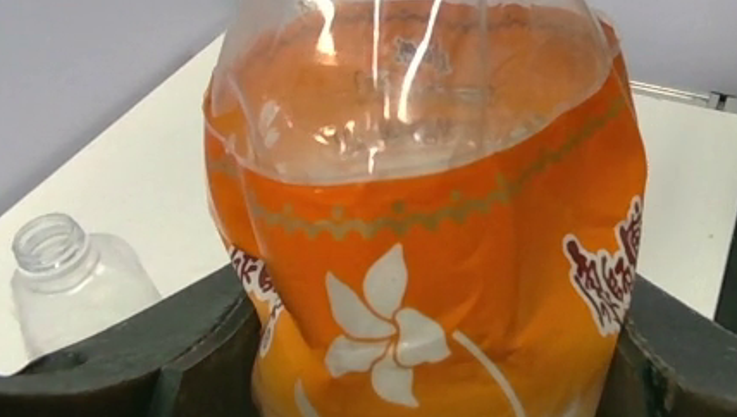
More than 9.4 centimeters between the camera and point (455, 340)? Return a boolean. false
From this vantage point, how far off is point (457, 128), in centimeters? 6.9 centimeters
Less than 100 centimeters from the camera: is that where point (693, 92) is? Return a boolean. true
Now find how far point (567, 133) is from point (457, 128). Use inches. 0.5 inches
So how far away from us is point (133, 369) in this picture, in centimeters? 7.7 centimeters
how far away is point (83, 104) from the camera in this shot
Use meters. 0.888 meters
